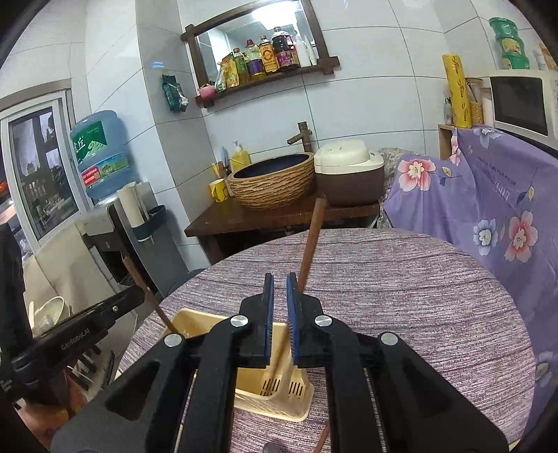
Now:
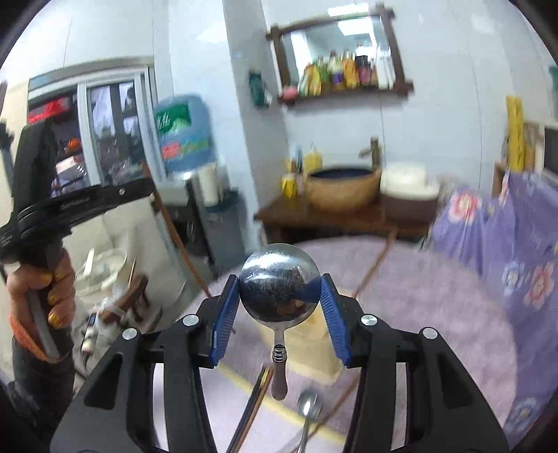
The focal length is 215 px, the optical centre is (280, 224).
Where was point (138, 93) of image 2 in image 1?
[57, 120]
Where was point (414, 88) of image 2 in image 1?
[340, 63]
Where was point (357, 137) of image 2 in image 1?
[284, 126]
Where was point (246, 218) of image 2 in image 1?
[180, 234]
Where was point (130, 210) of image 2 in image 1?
[64, 249]
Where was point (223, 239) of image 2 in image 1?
[161, 262]
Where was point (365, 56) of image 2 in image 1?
[283, 37]
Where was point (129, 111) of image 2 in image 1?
[51, 141]
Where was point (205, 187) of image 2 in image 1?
[127, 208]
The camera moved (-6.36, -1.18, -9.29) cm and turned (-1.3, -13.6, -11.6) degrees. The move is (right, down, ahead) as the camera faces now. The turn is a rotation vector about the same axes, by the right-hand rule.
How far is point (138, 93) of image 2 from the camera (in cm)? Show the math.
Same point in image 1: (57, 120)
Lens distortion: too large to triangulate
Depth by eye ~ 85.7 cm
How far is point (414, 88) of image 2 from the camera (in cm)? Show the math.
Same point in image 1: (340, 63)
Lens distortion: too large to triangulate
Depth by eye ~ 77.4 cm
